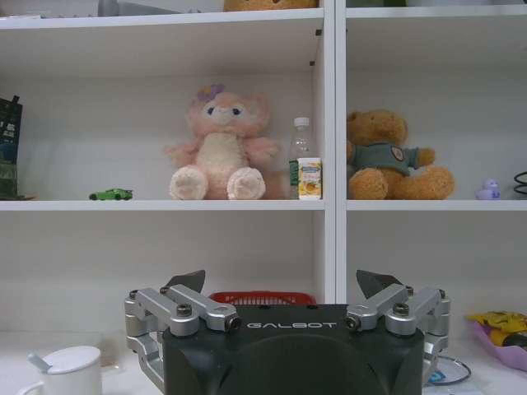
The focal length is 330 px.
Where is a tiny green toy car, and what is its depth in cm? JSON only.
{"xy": [116, 193], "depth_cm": 63.6}
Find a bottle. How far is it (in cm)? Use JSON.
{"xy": [302, 148], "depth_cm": 68.8}
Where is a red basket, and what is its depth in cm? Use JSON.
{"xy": [257, 298], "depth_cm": 80.4}
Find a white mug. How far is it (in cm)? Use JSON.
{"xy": [74, 374], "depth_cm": 47.7}
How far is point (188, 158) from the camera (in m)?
0.703
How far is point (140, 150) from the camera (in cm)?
83.5
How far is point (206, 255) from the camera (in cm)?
82.6
